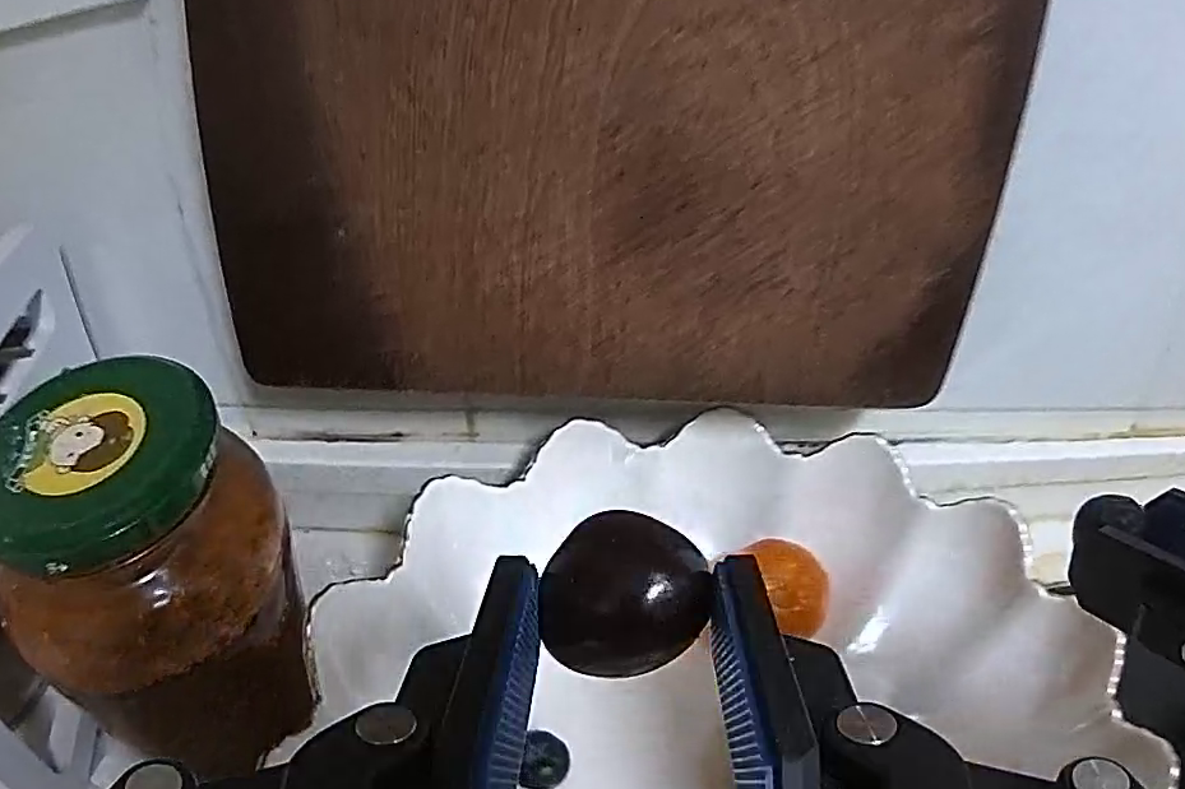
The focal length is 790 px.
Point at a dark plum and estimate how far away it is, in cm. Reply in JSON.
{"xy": [624, 597], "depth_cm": 11.8}
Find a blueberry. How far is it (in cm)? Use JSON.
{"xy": [545, 759], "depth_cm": 24.8}
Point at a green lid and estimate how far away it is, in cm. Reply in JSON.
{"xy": [93, 467], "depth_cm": 17.2}
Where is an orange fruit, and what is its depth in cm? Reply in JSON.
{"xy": [794, 584], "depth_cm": 28.4}
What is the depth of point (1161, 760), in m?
0.190
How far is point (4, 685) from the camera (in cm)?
18.3
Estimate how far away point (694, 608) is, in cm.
12.1
